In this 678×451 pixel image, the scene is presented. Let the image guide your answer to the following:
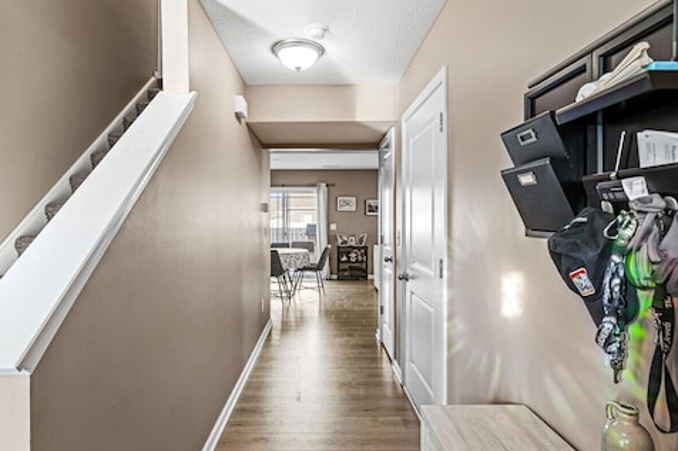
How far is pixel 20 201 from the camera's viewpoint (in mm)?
2216

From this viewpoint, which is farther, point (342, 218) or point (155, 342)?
point (342, 218)

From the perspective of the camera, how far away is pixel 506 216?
1514mm

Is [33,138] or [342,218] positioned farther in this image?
[342,218]

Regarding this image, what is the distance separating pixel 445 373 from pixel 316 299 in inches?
186

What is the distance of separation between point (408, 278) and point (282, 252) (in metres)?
4.83

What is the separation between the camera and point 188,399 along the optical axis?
76.6 inches

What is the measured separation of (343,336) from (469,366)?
111 inches

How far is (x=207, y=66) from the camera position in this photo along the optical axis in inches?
91.2

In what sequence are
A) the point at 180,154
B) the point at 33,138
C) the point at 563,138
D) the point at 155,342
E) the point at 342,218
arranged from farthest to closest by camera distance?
the point at 342,218 > the point at 33,138 > the point at 180,154 > the point at 155,342 > the point at 563,138

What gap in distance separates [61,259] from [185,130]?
1085mm

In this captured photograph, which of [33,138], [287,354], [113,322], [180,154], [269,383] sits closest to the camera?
[113,322]

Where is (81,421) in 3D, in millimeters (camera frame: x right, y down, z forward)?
(-696, 530, 1043)

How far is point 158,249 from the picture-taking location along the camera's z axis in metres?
1.59

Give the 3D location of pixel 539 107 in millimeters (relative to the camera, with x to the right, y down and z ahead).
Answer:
(616, -367, 1284)

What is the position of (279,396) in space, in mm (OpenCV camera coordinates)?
(-458, 1300, 3033)

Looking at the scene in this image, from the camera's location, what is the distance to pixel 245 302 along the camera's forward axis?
342cm

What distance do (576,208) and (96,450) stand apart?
4.83 ft

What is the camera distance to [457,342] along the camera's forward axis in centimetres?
200

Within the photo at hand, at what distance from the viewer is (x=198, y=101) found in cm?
216

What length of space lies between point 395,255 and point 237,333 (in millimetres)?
1499

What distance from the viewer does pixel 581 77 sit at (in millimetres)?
1065

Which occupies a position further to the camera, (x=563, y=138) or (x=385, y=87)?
(x=385, y=87)
